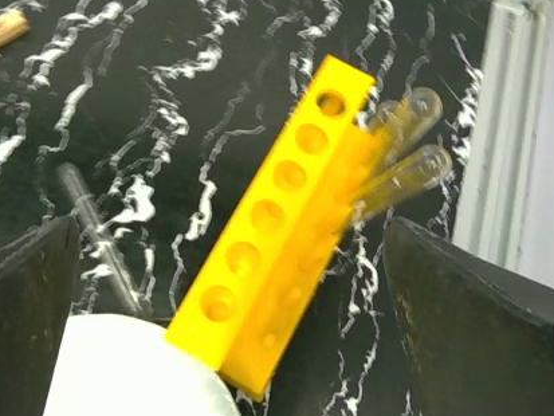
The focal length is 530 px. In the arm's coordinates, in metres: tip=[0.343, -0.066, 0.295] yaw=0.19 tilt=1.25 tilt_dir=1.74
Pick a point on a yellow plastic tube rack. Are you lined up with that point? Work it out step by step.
Yellow plastic tube rack: pixel (235, 322)
Where the gripper would land, going straight down: (216, 305)
Gap right in the image ≈ 0.011 m
Gap up in the image ≈ -0.010 m
Image right, in the arm's axes = (cos(yaw), sin(yaw)) = (cos(0.19), sin(0.19)) = (0.982, 0.189)
Image up, in the arm's axes = (-sin(yaw), cos(yaw)) = (-0.189, 0.982)
Move = gap right · image right + gap up · image up = 0.011 · (0.982, 0.189) + (-0.010) · (-0.189, 0.982) = (0.013, -0.008) m
Target = tip + move = (0.343, -0.066) + (0.013, -0.008) = (0.356, -0.074) m
Distance to move = √(0.013² + (-0.008)²) = 0.015 m
Lined up (within 0.02 m)? 0.015 < 0.02, so yes
